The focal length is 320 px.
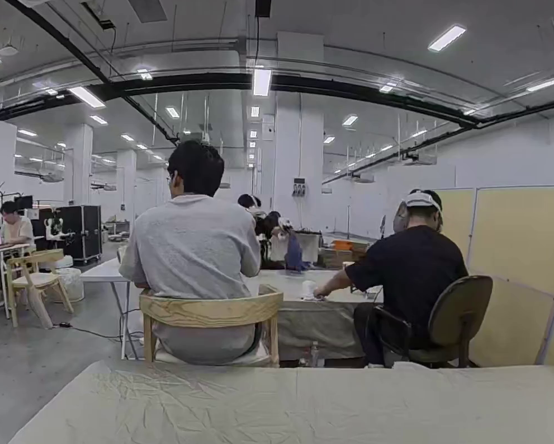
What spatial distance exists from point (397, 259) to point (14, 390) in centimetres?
227.8

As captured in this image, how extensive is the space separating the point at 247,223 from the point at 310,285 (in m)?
1.35

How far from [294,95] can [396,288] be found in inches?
233.55

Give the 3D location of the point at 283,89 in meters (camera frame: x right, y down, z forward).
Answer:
(0.169, -2.598, 6.009)

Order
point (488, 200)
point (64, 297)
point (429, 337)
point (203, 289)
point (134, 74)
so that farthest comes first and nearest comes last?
point (134, 74) → point (64, 297) → point (488, 200) → point (429, 337) → point (203, 289)

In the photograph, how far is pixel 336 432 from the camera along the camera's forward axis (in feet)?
2.07

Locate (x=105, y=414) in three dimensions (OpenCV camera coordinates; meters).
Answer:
(-0.428, 0.460, 0.607)

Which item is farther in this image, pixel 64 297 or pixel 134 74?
pixel 134 74

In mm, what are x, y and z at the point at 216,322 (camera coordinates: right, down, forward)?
(-190, 312, 951)

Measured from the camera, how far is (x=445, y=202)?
2762 millimetres

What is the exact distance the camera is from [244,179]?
780.5 cm

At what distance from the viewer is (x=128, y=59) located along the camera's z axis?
19.563 feet

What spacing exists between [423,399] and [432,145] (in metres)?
9.46

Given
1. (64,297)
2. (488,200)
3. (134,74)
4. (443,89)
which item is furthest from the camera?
(443,89)

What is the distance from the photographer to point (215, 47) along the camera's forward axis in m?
5.95

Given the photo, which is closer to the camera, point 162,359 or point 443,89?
point 162,359

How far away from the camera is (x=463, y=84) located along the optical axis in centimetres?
730.6

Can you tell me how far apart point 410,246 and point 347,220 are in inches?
243.64

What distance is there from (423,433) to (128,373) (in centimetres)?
88.3

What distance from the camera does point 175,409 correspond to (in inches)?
26.65

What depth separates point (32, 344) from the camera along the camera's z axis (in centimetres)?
187.7

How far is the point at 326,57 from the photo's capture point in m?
7.00

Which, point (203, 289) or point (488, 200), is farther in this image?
point (488, 200)
